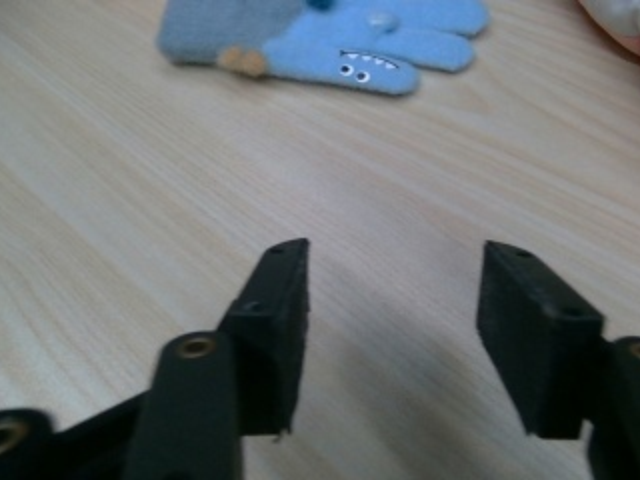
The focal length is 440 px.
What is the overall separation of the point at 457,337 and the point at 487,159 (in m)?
0.069

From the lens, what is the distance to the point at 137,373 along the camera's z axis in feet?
0.410

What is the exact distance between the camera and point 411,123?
0.539 feet

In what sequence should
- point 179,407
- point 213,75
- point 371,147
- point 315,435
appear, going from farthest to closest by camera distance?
point 213,75, point 371,147, point 315,435, point 179,407

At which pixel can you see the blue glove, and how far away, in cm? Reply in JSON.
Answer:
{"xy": [329, 39], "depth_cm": 17.9}

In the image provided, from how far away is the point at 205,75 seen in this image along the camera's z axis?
186mm

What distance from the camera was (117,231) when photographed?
150 mm

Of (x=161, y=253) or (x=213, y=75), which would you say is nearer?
(x=161, y=253)

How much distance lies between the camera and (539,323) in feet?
0.227

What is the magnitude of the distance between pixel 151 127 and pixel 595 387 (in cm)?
16.7

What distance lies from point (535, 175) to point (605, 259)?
3.7cm

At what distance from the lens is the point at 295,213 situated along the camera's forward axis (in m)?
0.148

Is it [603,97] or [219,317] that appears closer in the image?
[219,317]

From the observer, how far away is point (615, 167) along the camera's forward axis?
148 mm

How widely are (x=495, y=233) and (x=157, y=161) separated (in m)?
0.123

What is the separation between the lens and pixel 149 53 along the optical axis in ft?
0.642

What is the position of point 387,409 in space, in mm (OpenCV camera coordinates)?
(18, 45, 114)

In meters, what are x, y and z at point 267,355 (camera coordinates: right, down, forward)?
(-0.008, 0.018, 0.070)
